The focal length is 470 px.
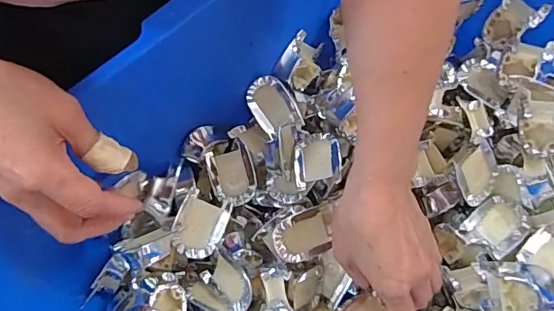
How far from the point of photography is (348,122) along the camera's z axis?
0.404 m

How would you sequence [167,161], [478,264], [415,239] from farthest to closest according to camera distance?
[167,161], [478,264], [415,239]

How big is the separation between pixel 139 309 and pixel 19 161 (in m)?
0.148

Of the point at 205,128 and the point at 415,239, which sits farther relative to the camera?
the point at 205,128

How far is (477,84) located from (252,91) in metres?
0.199

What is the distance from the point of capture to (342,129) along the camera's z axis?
1.342ft

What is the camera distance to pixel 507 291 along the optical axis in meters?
0.363

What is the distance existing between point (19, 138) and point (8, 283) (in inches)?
5.08

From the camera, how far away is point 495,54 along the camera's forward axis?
426 millimetres

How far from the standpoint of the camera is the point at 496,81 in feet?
1.349

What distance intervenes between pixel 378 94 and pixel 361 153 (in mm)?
42

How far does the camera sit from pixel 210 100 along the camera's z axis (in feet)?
1.358

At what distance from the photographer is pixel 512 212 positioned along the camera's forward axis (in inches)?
15.48

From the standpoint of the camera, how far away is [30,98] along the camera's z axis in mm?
265

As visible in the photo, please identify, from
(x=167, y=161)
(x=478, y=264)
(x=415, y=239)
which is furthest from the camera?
(x=167, y=161)

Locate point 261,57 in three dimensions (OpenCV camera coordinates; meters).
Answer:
(-0.013, -0.086, 0.417)

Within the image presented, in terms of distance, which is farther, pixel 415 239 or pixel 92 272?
pixel 92 272

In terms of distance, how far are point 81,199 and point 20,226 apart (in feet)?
0.334

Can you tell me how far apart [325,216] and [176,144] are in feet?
0.475

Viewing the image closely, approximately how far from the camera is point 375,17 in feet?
0.941

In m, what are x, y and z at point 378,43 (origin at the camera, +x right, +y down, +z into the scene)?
(0.062, -0.069, 0.291)

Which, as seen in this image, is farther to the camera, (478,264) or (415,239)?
(478,264)

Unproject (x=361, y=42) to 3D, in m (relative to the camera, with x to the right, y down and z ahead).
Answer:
(0.053, -0.072, 0.300)
